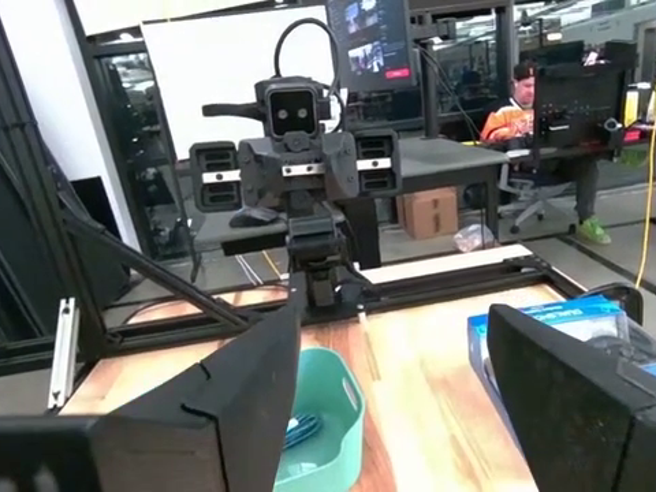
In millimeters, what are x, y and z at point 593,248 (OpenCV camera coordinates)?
(1679, 13, 2659)

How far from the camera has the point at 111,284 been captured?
3.218 m

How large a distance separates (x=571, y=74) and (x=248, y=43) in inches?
75.16

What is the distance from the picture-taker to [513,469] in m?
0.381

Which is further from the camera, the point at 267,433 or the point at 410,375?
the point at 410,375

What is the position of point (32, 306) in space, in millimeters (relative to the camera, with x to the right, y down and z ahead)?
(-1674, 345, 2591)

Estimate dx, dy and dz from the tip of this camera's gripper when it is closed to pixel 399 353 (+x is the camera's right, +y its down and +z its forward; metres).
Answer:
(0.078, 0.123, 0.469)

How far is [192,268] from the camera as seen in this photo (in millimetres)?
3535

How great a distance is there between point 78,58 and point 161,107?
0.887 meters

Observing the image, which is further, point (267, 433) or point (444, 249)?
point (444, 249)

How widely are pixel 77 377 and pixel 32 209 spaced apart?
0.244m

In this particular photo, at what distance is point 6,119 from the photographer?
23.14 inches

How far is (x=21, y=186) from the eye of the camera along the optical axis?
0.612 metres

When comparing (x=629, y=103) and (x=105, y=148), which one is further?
(x=105, y=148)

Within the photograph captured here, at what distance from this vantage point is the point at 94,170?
133.83 inches

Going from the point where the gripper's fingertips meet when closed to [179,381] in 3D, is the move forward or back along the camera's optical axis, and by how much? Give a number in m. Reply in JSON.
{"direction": "back", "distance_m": 0.041}

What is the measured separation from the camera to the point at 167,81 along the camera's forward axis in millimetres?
2895

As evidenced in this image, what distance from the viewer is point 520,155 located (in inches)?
82.88

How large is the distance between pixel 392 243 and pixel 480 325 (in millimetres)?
2750

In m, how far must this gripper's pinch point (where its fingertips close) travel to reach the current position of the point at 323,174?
0.310

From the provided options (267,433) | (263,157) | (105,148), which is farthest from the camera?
(105,148)

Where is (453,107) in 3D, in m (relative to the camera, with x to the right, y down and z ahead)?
(0.985, -1.088, 3.386)

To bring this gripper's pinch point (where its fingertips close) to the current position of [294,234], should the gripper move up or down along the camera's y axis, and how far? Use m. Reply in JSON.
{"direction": "up", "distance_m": 0.035}

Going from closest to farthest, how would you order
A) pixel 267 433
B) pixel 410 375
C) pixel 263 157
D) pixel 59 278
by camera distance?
pixel 267 433, pixel 263 157, pixel 410 375, pixel 59 278

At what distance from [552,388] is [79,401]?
658 mm

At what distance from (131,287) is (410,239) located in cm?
210.4

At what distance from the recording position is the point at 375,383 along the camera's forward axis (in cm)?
52.9
